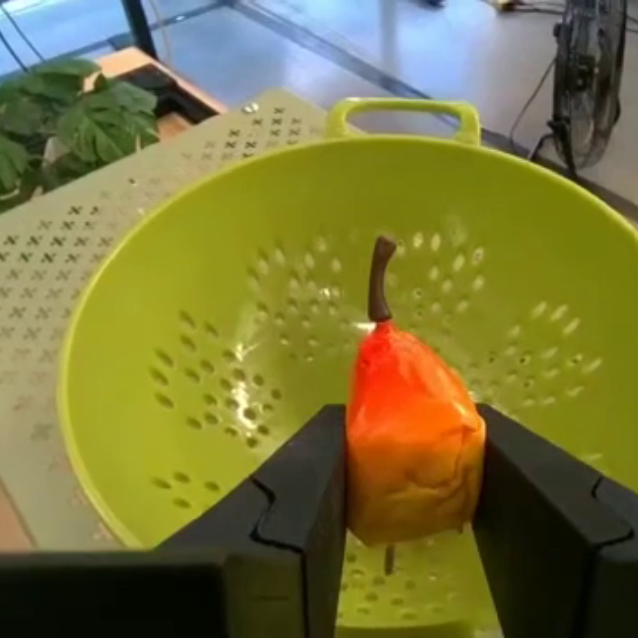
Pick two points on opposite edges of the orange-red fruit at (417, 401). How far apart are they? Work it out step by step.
Physical span ≈ 2.0 cm
Edge pixels: (350, 401), (473, 401)
Span in pixels = 473 - 350 = 123 px
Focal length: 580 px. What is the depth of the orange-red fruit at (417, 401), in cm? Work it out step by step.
Distance from the camera = focal length · physical span / span in pixels = 580 · 2.0 / 123 = 9.4 cm
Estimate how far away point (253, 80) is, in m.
2.47
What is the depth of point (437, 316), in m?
0.20
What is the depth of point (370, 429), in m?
0.09
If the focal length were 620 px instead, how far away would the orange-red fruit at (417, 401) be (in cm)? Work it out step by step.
Distance from the camera = focal length · physical span / span in pixels = 620 · 2.0 / 123 = 10.1 cm
